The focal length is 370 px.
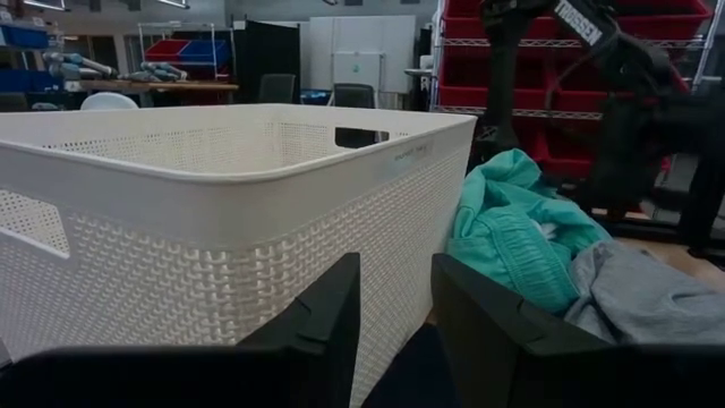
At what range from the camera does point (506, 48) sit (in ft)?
2.117

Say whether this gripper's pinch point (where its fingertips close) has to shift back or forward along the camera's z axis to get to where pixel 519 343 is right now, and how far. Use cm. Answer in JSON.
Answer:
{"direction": "back", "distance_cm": 5.1}

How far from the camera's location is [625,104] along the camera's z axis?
1.584 feet

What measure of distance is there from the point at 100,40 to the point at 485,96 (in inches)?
191.09

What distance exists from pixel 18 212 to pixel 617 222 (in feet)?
2.897

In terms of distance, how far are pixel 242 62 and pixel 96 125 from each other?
14.700 ft

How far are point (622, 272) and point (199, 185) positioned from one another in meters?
0.384

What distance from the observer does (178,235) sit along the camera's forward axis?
122 millimetres

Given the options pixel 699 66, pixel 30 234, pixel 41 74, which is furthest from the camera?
pixel 41 74

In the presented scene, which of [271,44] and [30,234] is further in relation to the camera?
[271,44]

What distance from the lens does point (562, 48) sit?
1.963 metres

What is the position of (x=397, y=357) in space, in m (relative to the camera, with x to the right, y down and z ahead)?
(0.030, 0.139, 0.341)

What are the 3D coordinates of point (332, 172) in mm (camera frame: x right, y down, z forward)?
(-13, -14, 145)

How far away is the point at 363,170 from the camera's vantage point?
169 millimetres

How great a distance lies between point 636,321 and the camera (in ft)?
0.971

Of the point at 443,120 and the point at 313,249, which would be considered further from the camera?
the point at 443,120

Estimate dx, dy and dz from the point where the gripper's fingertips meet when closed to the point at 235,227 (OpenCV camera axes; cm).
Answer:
(-5.1, -1.3, 0.7)

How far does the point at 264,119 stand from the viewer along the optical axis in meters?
0.525

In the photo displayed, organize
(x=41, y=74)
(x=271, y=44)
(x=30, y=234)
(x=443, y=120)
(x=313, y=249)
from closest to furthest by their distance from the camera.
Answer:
(x=313, y=249), (x=30, y=234), (x=443, y=120), (x=41, y=74), (x=271, y=44)

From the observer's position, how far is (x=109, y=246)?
14.6cm

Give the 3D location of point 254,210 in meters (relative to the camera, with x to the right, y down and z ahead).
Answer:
(-0.035, 0.001, 0.117)

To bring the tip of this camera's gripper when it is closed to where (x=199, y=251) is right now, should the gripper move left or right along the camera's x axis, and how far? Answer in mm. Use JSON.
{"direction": "left", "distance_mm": 64}

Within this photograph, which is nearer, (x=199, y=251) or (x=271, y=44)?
(x=199, y=251)

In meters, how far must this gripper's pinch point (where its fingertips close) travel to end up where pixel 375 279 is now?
0.119

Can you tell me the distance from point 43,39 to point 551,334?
520.9 cm

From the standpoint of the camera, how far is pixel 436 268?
0.100 meters

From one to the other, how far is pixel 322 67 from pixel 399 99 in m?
1.212
